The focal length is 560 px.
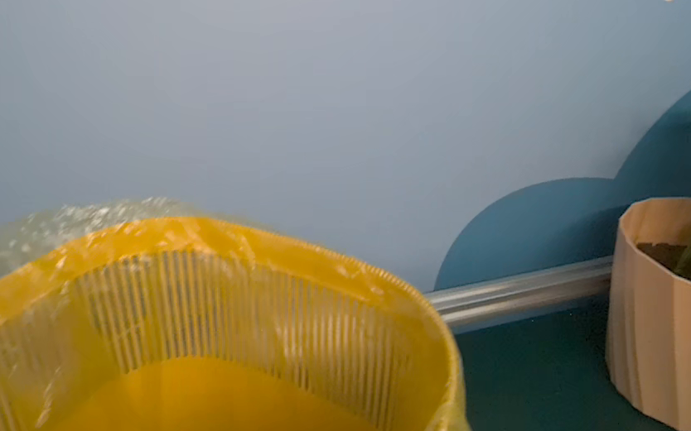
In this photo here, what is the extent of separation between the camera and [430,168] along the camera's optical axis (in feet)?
1.942

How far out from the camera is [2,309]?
0.289 m

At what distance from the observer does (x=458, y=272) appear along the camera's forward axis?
2.233 ft

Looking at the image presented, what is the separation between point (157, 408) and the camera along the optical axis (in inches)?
14.91

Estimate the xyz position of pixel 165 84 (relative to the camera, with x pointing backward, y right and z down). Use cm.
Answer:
(-45.9, -15.0, -10.2)

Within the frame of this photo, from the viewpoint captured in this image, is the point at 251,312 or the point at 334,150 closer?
the point at 251,312

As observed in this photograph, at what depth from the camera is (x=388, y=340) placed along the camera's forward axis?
30.0 cm

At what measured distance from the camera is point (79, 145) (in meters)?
0.460

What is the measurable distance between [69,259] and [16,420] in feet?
0.269

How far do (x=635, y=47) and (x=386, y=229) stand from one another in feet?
1.098

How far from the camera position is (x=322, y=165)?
54.8cm

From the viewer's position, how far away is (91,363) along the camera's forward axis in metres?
0.339

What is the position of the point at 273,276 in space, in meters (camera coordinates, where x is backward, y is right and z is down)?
(-0.326, -0.042, 0.033)

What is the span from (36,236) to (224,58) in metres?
0.215

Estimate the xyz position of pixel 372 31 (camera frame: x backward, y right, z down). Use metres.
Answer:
(-0.494, 0.024, -0.155)

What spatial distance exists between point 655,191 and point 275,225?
0.509 metres

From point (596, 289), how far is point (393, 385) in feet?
1.670

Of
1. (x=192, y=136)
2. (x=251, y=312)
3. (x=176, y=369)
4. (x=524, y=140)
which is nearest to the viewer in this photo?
(x=251, y=312)

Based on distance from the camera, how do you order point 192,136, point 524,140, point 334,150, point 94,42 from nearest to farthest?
1. point 94,42
2. point 192,136
3. point 334,150
4. point 524,140

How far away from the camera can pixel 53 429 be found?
32.7 centimetres

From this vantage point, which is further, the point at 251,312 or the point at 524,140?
the point at 524,140

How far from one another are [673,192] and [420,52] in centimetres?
44.4

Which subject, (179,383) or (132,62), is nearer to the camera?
(179,383)
